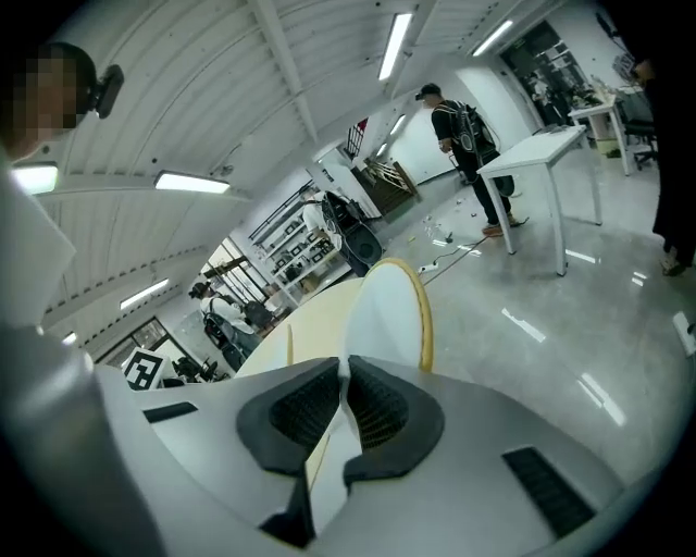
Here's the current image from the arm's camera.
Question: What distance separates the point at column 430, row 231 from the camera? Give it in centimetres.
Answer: 257.5

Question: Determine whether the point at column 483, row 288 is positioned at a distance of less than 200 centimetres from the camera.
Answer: Yes.

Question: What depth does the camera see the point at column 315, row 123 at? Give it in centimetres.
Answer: 268.0

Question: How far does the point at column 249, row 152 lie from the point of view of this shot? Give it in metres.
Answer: 2.217

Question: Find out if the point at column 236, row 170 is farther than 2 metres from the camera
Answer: Yes.

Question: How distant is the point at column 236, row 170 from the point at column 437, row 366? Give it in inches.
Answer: 149.3

